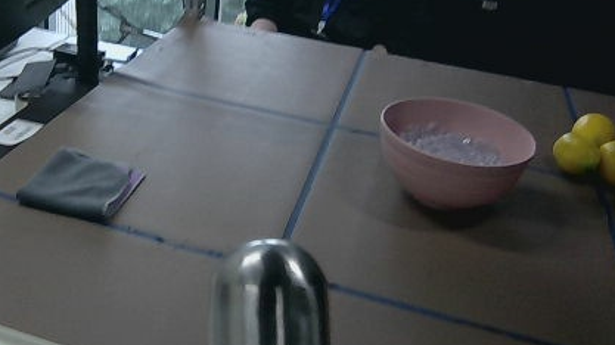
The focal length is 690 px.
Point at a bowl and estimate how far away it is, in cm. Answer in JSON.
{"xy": [480, 151], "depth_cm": 95.2}
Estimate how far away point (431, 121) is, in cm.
99.5
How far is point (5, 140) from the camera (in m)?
1.033
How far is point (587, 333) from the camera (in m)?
0.712
